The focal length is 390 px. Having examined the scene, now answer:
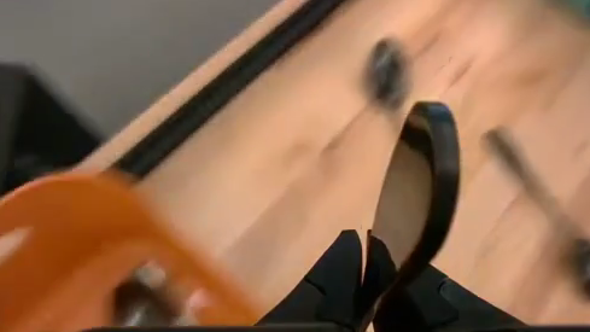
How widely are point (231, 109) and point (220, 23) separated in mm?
1103

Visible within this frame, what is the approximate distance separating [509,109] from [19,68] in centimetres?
71.8

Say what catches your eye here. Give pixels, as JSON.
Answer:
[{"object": "black spoon", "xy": [422, 176]}]

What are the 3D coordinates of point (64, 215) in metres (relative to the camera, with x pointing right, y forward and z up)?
(-0.146, 0.259, -0.032)

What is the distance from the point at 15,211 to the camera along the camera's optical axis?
232mm

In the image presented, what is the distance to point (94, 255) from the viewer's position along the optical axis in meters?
0.313

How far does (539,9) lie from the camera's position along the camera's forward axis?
0.457 metres

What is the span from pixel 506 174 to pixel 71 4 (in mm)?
1442

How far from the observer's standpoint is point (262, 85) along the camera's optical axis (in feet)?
1.271

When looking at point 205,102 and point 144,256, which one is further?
point 205,102

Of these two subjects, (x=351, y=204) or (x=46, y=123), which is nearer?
(x=351, y=204)

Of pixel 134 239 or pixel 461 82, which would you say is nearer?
pixel 134 239

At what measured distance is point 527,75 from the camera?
0.426 meters

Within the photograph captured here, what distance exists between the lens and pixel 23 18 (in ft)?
4.298

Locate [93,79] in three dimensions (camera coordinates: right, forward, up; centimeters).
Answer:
(-62.2, 127.4, 26.9)

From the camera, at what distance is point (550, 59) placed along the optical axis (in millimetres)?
436

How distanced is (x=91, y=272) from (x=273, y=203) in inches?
6.05

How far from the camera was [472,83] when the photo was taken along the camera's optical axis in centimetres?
41.4
